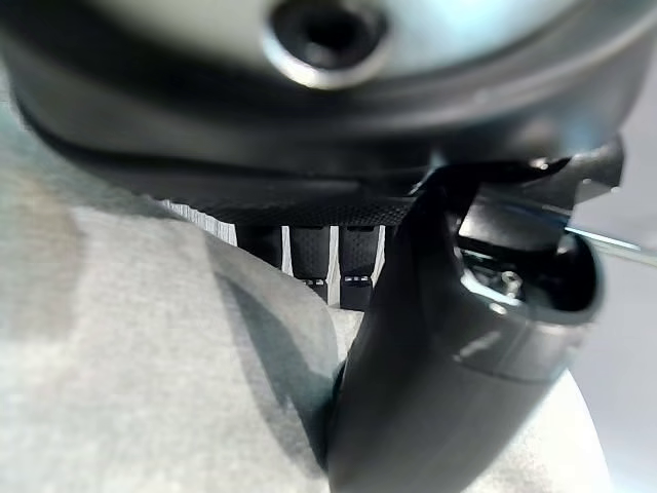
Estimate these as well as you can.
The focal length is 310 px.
which farther the point at (532, 341) vs the point at (370, 463) ... the point at (370, 463)
the point at (13, 211) depth (from camera) ... 62 millimeters
lens-to-point at (156, 415) distance ... 62 millimeters
lens-to-point at (558, 165) distance ... 62 millimeters
the point at (192, 362) distance from viewpoint ... 70 millimeters
the point at (43, 313) depth (from camera) ... 56 millimeters
